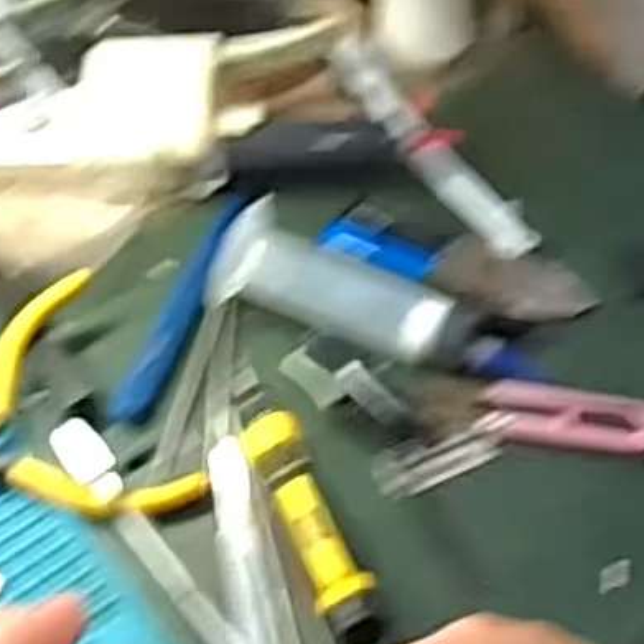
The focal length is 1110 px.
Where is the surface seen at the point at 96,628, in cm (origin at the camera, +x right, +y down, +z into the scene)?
(-7.7, 10.4, 37.6)

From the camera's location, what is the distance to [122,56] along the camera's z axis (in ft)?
1.72

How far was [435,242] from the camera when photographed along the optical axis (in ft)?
1.64

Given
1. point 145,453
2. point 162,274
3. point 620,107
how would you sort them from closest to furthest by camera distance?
point 145,453
point 162,274
point 620,107

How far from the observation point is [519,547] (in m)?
0.40

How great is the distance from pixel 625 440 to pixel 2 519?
9.19 inches

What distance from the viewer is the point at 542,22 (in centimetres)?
58.5

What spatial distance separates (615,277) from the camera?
47.8 cm

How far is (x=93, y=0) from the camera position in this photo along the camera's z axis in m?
0.65

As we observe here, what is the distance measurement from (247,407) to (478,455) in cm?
9.2

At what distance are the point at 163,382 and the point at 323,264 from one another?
90mm

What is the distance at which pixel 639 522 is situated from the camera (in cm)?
40.3

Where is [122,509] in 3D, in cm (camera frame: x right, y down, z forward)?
(-7.3, 6.9, 40.6)

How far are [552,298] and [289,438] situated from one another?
133 mm

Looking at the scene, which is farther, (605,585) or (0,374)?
(0,374)

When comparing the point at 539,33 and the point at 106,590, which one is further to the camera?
the point at 539,33

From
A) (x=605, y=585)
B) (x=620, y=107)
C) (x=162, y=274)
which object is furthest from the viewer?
(x=620, y=107)

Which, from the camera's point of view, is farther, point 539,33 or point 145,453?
point 539,33

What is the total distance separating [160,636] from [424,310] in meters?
0.16

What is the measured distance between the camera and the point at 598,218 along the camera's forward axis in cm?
50.3

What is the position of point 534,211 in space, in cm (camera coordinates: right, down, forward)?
(9.7, -5.0, 50.7)

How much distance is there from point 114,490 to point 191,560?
0.130ft

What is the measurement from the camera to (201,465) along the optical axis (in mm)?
426
